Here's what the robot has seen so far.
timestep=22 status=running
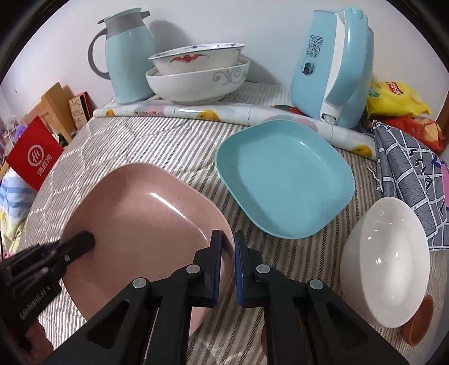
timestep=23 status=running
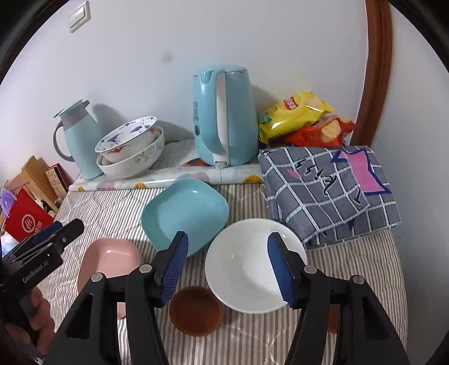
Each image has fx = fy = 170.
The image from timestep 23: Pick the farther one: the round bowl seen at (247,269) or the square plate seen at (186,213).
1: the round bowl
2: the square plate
2
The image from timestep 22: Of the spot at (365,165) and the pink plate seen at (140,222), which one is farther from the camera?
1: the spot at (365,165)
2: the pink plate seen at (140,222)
1
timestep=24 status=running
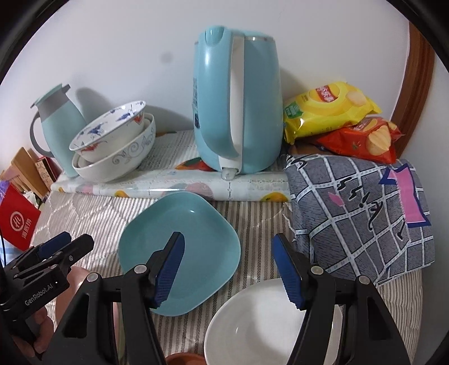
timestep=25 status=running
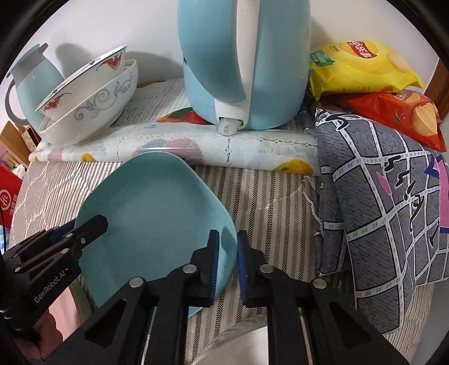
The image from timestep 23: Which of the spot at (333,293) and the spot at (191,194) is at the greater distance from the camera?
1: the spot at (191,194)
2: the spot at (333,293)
1
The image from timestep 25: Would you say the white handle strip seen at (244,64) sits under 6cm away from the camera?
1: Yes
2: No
2
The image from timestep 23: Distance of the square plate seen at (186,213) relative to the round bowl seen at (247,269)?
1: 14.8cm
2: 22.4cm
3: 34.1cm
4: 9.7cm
1
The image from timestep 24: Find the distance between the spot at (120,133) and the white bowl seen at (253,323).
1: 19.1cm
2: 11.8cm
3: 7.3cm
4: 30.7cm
4
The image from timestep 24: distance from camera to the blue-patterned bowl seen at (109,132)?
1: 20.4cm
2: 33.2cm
1
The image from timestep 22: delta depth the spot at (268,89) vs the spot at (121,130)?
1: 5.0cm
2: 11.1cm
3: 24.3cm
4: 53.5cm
1
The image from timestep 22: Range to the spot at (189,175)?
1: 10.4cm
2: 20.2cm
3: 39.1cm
2
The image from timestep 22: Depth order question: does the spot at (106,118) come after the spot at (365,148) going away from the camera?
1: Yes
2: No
1
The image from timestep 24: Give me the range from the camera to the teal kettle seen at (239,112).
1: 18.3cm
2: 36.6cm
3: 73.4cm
1
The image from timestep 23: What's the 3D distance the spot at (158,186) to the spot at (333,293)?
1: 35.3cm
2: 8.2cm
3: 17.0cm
1
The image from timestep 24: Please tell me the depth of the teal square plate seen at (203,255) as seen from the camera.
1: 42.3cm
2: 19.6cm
2
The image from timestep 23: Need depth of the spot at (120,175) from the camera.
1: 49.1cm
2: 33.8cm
2
